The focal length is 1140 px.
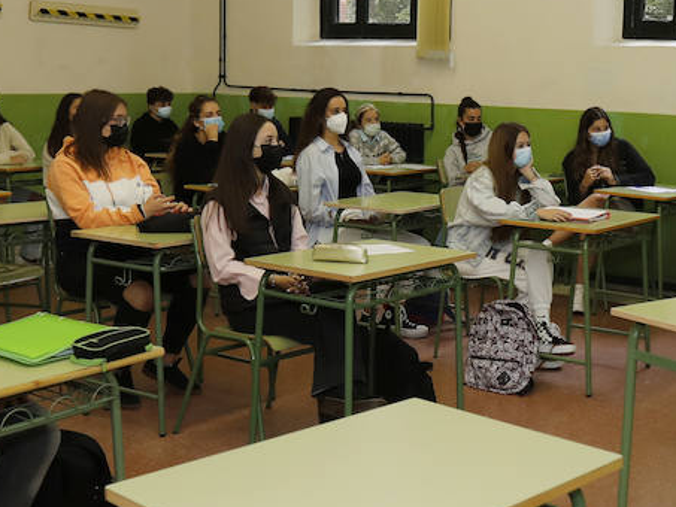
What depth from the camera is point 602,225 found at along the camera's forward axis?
15.8 ft

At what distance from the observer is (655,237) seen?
6.56m

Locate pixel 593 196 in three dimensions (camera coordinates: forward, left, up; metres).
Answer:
(5.71, -1.30, 0.29)

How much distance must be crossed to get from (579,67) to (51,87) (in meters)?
3.68

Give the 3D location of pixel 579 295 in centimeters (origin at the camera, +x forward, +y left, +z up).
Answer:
(614, -133, -23)

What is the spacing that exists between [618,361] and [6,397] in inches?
133

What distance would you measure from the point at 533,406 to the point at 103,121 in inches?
82.8

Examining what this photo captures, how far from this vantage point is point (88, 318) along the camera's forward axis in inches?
173

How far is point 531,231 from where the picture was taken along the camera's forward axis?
528cm

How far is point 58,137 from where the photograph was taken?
7185mm

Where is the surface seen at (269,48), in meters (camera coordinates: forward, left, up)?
(8.81, 0.50, 1.56)

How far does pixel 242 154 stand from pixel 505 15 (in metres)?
3.75

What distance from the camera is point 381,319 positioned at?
14.5 ft

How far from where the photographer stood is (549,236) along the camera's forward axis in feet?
17.0

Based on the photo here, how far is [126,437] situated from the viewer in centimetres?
424

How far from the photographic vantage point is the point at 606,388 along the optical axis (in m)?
4.80

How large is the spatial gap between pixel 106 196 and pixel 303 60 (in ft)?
13.1

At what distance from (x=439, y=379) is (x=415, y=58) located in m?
3.59
